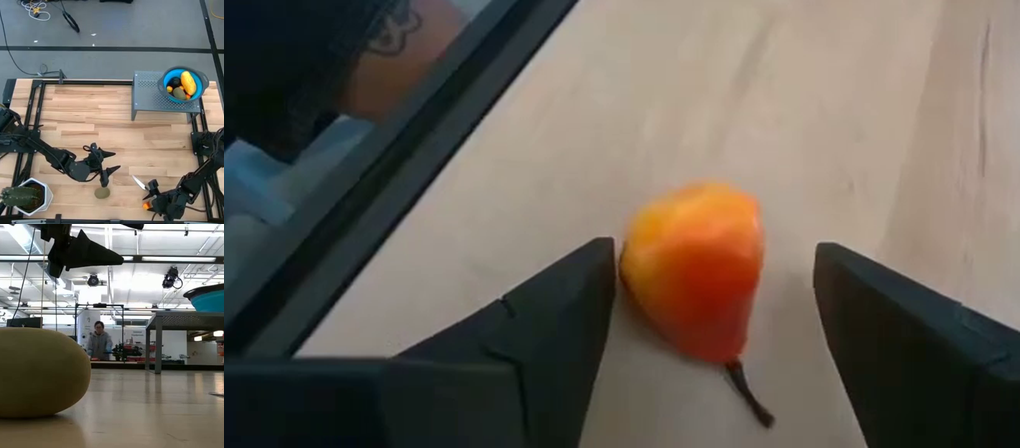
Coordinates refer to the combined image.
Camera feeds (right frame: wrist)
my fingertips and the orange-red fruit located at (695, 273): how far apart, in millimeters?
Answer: 15 mm
